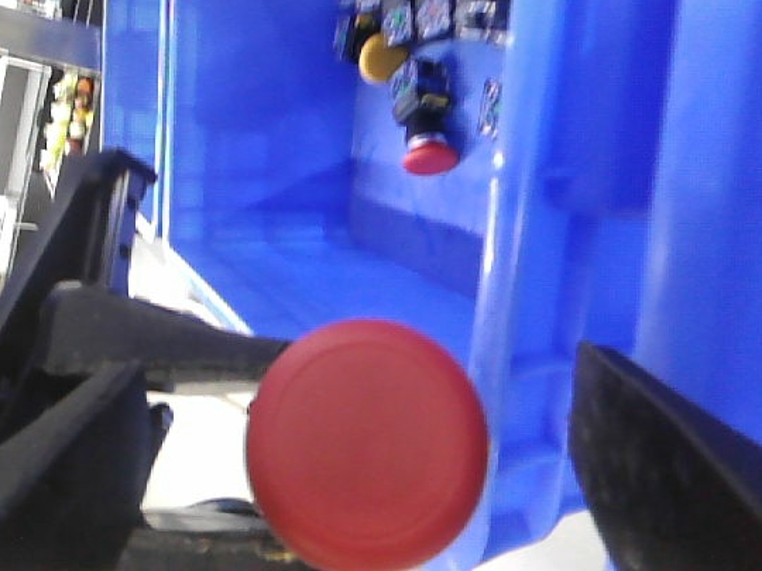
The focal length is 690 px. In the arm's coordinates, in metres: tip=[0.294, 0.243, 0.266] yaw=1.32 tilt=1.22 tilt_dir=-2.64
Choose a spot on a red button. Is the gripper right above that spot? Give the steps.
Red button: pixel (367, 436)
Where the gripper would land: (359, 405)
Gap right in the image ≈ 0.004 m
Gap up in the image ≈ -0.005 m
Image right, in the arm's axes = (cos(yaw), sin(yaw)) = (cos(1.32), sin(1.32)) = (0.248, 0.969)
Image up, in the arm's axes = (-sin(yaw), cos(yaw)) = (-0.969, 0.248)
Move = gap right × image right + gap up × image up = 0.004 × (0.248, 0.969) + (-0.005) × (-0.969, 0.248) = (0.006, 0.003) m
New position = tip + move = (0.294, 0.243) + (0.006, 0.003) = (0.300, 0.246) m
Distance to move = √(0.006² + 0.003²) = 0.007 m
Lined up (within 0.02 m)? 0.007 < 0.02, so yes
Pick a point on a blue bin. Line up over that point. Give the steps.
Blue bin: pixel (524, 243)
Where the gripper would land: (359, 405)
Gap right in the image ≈ -0.014 m, after correcting for the viewing angle (in raw pixels, the point is right of the landing spot)
Gap up in the image ≈ 0.042 m
Image right, in the arm's axes = (cos(yaw), sin(yaw)) = (cos(1.32), sin(1.32)) = (0.248, 0.969)
Image up, in the arm's axes = (-sin(yaw), cos(yaw)) = (-0.969, 0.248)
Move = gap right × image right + gap up × image up = -0.014 × (0.248, 0.969) + 0.042 × (-0.969, 0.248) = (-0.044, -0.003) m
New position = tip + move = (0.294, 0.243) + (-0.044, -0.003) = (0.250, 0.240) m
Distance to move = √((-0.044)² + (-0.003)²) = 0.044 m
Lined up before moving (within 0.02 m)? 0.044 ≥ 0.02, so no
